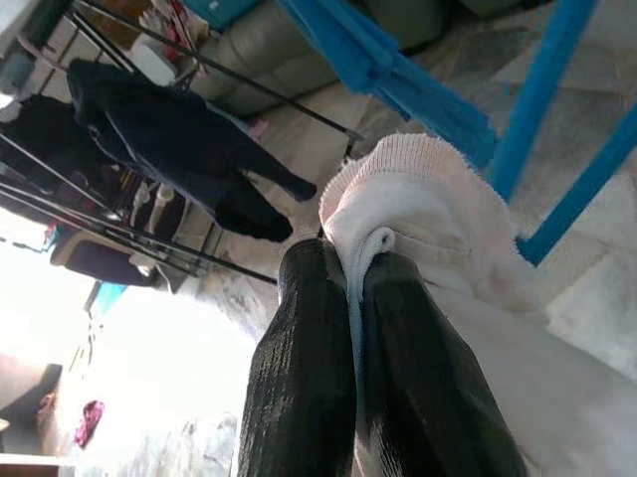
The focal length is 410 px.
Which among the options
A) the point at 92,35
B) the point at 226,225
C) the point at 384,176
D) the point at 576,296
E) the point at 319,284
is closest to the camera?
the point at 319,284

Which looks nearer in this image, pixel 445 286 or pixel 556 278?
pixel 445 286

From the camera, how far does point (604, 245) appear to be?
2.336ft

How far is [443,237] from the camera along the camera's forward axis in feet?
0.347

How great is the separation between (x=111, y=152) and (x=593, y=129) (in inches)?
35.27

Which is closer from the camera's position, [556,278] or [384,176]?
[384,176]

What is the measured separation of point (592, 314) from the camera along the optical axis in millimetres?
683

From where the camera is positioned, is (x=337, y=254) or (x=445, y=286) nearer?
(x=337, y=254)

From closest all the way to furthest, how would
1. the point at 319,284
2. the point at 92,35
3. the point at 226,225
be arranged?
the point at 319,284
the point at 226,225
the point at 92,35

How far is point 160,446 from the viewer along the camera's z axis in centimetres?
138.7

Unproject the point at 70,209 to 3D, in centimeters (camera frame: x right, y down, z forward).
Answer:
(-69.5, -8.0, 109.9)

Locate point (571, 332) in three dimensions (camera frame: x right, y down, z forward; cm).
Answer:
(43.7, 16.5, 69.3)

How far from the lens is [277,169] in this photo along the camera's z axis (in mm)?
702

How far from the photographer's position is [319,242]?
3.36 inches

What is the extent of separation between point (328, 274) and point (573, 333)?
2.533 feet

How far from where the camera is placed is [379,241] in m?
0.086

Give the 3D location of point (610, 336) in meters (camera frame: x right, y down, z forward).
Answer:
(0.476, 0.162, 0.654)

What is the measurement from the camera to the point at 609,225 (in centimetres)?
71.9

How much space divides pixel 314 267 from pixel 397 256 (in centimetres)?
1.9

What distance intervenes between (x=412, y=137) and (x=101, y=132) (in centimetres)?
56.2

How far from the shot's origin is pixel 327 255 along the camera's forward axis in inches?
3.18

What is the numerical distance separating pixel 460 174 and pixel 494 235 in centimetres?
2.6
